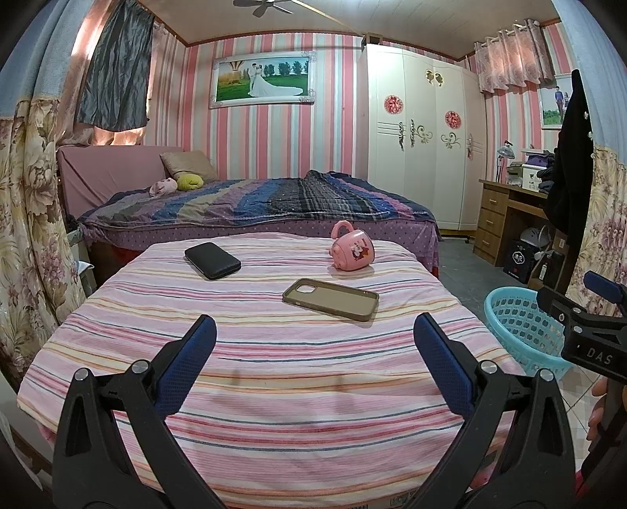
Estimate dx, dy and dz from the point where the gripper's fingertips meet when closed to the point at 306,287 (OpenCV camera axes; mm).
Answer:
(-12, 34, 303)

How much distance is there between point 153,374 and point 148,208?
1.423 m

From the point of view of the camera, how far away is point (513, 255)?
60.73 inches

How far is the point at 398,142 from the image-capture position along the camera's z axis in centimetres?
223.7

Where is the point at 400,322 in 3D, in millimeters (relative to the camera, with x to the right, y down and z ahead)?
(129, 108, 331)

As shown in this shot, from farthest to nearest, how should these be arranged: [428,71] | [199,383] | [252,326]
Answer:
1. [428,71]
2. [252,326]
3. [199,383]

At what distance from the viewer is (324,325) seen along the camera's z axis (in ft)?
1.072

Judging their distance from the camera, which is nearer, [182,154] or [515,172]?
[515,172]

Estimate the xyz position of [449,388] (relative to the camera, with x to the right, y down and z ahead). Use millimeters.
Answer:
(51, 52, 69)

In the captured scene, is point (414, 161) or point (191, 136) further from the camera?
point (191, 136)

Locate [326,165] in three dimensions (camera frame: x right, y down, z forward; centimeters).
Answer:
(16.1, -103.7, 289.3)

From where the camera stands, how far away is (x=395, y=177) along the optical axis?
235.6 centimetres

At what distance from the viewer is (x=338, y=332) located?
315 millimetres

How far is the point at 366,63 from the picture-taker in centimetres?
201.7

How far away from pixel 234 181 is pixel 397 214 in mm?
2070

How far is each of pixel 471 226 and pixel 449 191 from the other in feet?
1.831

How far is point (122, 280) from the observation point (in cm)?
39.7

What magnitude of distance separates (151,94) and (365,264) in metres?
2.631

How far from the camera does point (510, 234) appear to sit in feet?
5.311

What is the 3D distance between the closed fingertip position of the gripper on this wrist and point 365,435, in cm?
14.5

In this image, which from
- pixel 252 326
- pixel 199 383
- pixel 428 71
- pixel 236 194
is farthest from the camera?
pixel 428 71

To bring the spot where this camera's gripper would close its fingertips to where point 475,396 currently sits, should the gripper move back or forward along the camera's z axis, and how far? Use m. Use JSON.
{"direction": "back", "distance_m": 0.076}

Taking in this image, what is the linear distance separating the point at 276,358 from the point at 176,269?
0.339 m

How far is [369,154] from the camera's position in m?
2.276

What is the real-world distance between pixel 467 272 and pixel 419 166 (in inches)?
49.98

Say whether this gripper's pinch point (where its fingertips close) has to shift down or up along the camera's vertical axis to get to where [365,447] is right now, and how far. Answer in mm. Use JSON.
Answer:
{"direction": "down", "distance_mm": 137}

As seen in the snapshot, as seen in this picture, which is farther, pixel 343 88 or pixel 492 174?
pixel 343 88
